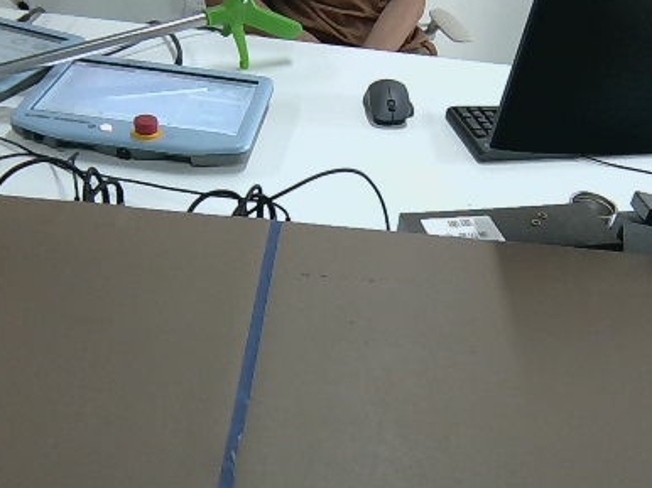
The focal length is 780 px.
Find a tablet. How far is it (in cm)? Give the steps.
Position in the image: (124, 108)
Edge pixels: (25, 98), (260, 123)
Size in pixels = √((260 − 25)² + (123 − 98)²) = 236 px
Actual size ≈ 29.6 cm
Depth = focal length × actual size ÷ size in pixels = 780 × 29.6 ÷ 236 = 97.8 cm
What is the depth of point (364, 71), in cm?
125.8
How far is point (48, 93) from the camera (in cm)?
101.0
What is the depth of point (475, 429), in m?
0.56
